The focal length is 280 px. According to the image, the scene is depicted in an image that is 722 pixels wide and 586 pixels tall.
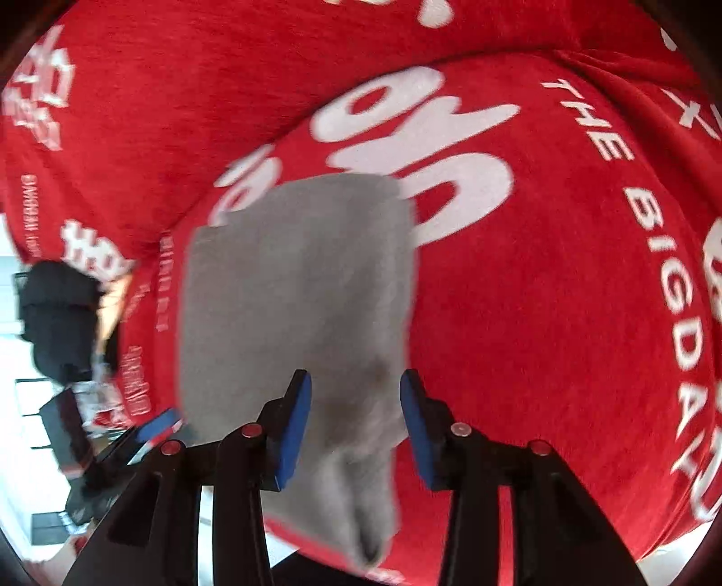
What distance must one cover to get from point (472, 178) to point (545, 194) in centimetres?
5.0

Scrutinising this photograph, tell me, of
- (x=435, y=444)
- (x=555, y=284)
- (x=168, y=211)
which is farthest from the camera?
(x=168, y=211)

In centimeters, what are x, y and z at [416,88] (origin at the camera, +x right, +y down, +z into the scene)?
(5.4, -19.0, 18.2)

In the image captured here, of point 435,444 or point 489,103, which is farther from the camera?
point 489,103

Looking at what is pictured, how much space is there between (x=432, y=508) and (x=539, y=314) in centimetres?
13.9

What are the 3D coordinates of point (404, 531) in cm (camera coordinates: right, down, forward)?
(3.6, 16.1, 14.8)

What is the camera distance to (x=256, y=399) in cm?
20.0

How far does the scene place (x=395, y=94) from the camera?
192 millimetres

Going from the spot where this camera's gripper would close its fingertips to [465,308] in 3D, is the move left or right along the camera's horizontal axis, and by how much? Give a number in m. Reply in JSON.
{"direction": "right", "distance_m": 0.063}

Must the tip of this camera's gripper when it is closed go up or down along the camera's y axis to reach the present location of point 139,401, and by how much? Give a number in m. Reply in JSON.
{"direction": "down", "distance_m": 0.207}

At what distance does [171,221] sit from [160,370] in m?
0.27

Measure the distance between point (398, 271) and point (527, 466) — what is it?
131 mm

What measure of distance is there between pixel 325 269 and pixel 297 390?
0.344 ft

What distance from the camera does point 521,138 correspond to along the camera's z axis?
0.14 metres

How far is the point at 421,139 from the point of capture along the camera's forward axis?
17.8cm

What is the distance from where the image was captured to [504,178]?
0.482ft

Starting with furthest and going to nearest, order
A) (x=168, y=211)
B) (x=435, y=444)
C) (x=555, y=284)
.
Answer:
1. (x=168, y=211)
2. (x=555, y=284)
3. (x=435, y=444)

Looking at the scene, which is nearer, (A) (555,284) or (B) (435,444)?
(B) (435,444)

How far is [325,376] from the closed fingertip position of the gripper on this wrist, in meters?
0.05

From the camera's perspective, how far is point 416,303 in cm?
16.7

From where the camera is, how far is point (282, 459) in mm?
72

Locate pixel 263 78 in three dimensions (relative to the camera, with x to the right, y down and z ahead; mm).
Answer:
(-78, -196, 168)

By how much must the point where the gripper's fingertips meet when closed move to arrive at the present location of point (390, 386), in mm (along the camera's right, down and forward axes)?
(20, 12, 32)

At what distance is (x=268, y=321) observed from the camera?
0.684 ft

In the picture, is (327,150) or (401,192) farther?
(327,150)

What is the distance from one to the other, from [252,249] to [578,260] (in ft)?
0.81

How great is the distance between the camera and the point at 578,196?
0.12 m
